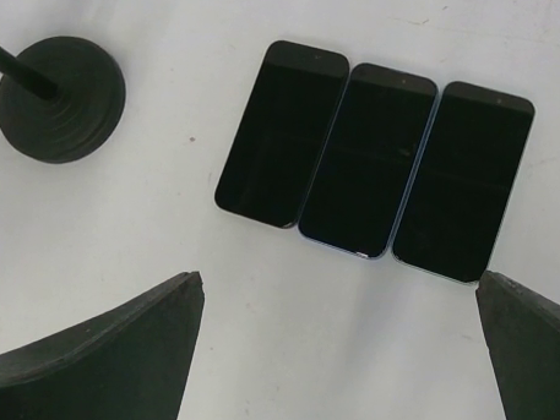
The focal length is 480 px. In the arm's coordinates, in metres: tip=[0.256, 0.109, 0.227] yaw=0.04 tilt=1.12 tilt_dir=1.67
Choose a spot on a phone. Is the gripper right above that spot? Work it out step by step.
Phone: at (300, 83)
Spot straight below the gripper: (379, 313)
Error right in the image ≈ -0.058 m
Error up in the image ≈ 0.181 m
Image right, in the arm's axes = (cos(yaw), sin(yaw)) = (cos(0.04), sin(0.04)) = (0.999, 0.040)
Image up, in the arm's axes = (-sin(yaw), cos(yaw)) = (-0.040, 0.999)
Move = error right · image right + error up · image up = -0.058 · (0.999, 0.040) + 0.181 · (-0.040, 0.999) = (-0.065, 0.178) m
New position = tip + move = (0.256, 0.109) + (-0.065, 0.178) = (0.191, 0.287) m
Length of the move = √((-0.065)² + 0.178²) = 0.189 m
Lined up (within 0.02 m)? 0.189 ≥ 0.02, so no
